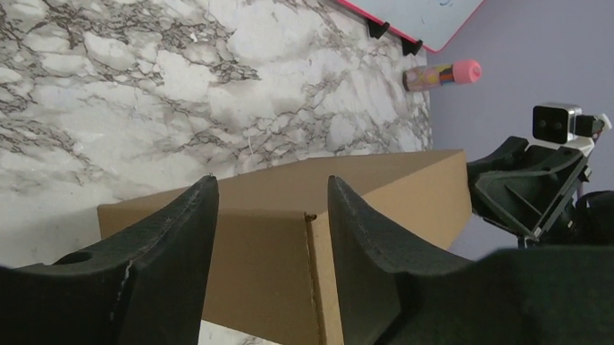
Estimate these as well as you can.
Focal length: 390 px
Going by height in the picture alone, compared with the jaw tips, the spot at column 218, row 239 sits lower.
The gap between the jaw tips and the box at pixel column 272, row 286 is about 0.056 meters.
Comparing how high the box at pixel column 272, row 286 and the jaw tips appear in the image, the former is lower.
